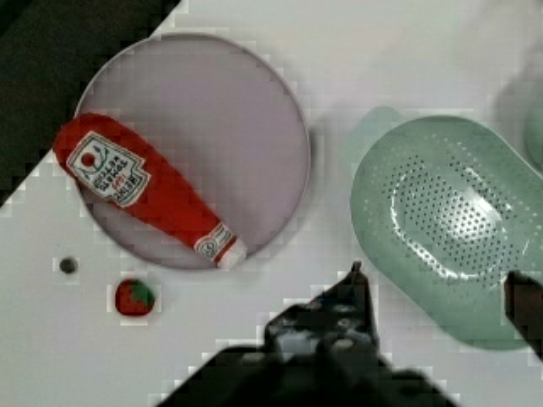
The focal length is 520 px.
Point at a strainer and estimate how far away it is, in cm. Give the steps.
Position in the image: (467, 224)
Endpoints: (407, 294), (528, 166)
Span in pixels = √((528 − 407)² + (294 − 166)²) = 176 px
Physical span ≈ 16.9 cm
Distance = focal length × physical span / span in pixels = 520 × 16.9 / 176 = 49.9 cm
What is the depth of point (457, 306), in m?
0.513
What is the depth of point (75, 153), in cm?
48.4
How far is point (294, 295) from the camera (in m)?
0.564
